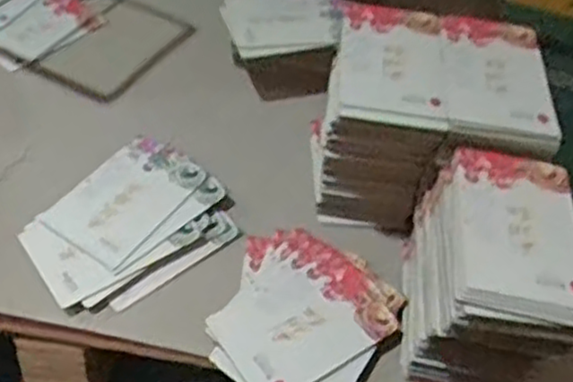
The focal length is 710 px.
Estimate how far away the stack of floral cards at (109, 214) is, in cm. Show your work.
Opposite edges: (46, 287), (205, 169)
Physical span: about 17.7 cm
Span in pixels = sqrt((205 - 46)^2 + (287 - 169)^2) = 198 px
Depth = focal length * physical span / span in pixels = 710 * 17.7 / 198 = 63.5 cm
